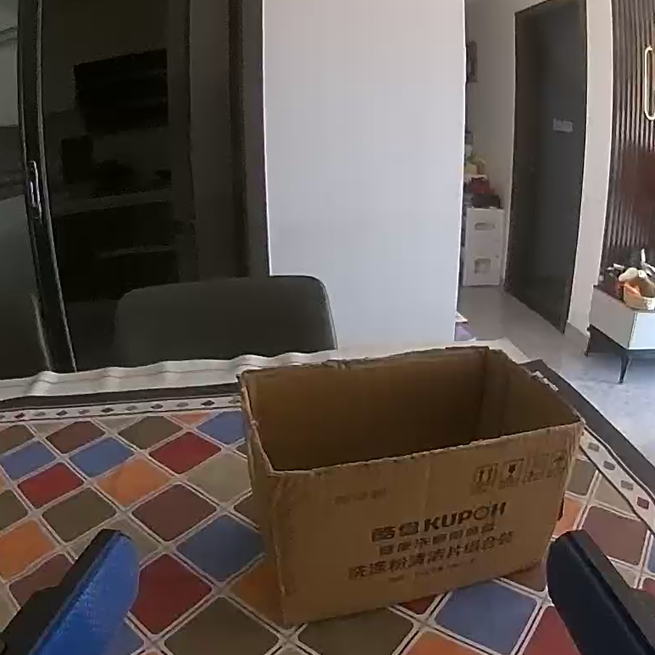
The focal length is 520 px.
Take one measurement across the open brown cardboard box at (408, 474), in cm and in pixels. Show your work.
Real size: about 20.6 cm
Edge pixels: (396, 354), (421, 599)
Size in pixels = sqrt((421 - 396)^2 + (599 - 354)^2) = 246 px
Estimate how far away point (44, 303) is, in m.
1.539
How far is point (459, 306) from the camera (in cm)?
335.7
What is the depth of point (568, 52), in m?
2.454
